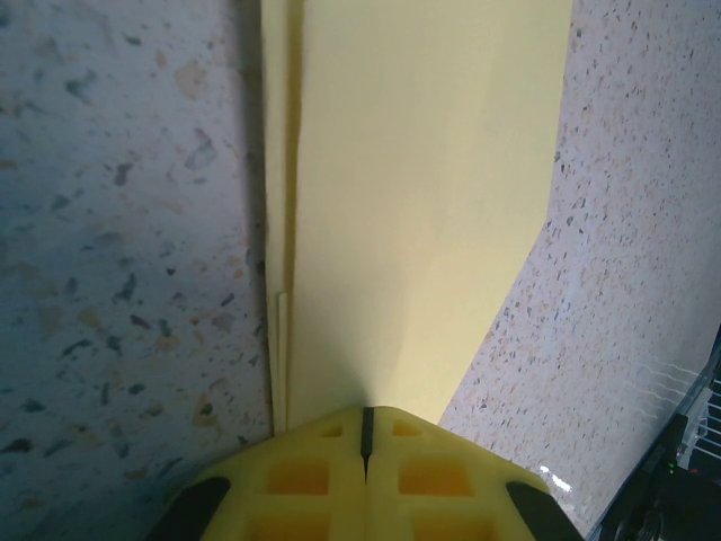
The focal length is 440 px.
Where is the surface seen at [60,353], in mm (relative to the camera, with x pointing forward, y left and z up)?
(52, 36, -10)

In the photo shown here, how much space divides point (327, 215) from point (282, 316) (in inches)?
0.71

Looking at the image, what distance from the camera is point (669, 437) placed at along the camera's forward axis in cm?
40.9

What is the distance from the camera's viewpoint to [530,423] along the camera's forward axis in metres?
0.165

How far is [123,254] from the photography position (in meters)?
0.054

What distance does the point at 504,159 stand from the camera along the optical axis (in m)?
0.105

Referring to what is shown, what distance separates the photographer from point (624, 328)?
0.223 metres

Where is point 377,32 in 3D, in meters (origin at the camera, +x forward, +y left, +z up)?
(0.070, -0.003, 0.038)

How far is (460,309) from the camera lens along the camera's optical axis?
108mm

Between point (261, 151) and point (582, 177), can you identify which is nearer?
point (261, 151)

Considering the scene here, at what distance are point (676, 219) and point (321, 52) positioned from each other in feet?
0.825

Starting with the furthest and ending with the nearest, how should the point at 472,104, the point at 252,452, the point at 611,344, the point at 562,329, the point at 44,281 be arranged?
1. the point at 611,344
2. the point at 562,329
3. the point at 472,104
4. the point at 252,452
5. the point at 44,281

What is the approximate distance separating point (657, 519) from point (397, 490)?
0.426 m

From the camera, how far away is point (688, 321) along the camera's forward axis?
356mm

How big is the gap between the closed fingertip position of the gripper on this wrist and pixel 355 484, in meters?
0.032

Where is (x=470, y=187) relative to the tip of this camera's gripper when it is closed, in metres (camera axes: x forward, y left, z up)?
(0.006, -0.023, 0.053)

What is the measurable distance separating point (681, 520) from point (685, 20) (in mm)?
374

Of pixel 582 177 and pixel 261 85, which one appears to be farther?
pixel 582 177

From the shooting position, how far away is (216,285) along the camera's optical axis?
0.063 metres

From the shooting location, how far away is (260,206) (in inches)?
2.56

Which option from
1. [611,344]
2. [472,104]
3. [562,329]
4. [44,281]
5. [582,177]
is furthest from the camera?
[611,344]

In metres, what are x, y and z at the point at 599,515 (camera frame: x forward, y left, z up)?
(0.309, -0.171, -0.175)

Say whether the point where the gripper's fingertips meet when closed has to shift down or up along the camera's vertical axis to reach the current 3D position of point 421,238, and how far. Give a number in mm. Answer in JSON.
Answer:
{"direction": "up", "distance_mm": 41}

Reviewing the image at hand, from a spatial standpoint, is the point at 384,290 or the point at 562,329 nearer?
the point at 384,290

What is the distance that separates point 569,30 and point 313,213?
0.091 meters

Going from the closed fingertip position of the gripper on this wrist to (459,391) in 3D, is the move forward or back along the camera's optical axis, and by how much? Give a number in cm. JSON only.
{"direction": "forward", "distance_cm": 2.8}
